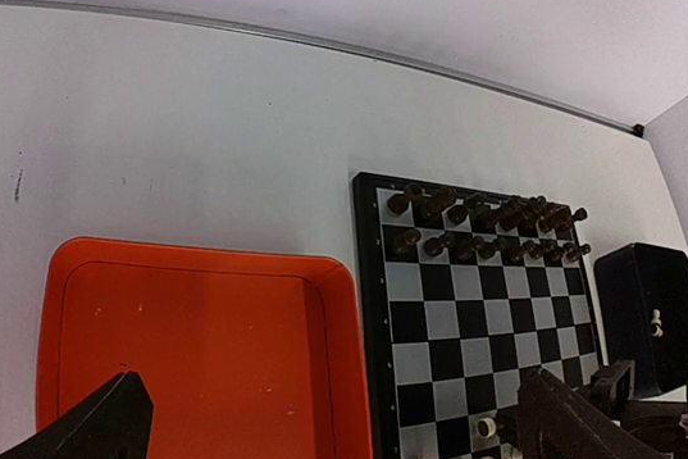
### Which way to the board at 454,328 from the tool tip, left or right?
right

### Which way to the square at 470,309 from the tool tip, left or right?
right

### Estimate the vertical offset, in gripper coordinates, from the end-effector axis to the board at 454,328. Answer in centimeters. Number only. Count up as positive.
-16.2

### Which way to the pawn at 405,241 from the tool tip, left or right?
right

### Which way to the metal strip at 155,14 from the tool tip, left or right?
left

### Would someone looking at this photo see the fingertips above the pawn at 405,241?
no

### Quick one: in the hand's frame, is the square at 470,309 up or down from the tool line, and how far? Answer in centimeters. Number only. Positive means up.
-15.8

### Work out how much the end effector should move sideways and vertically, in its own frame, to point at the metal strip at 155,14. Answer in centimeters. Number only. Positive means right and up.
-18.2, 7.0

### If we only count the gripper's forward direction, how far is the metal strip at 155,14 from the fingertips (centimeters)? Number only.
37.3

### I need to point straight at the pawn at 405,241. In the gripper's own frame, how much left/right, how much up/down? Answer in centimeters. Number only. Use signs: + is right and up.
5.6, -9.6

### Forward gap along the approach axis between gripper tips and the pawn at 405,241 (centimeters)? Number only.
21.6

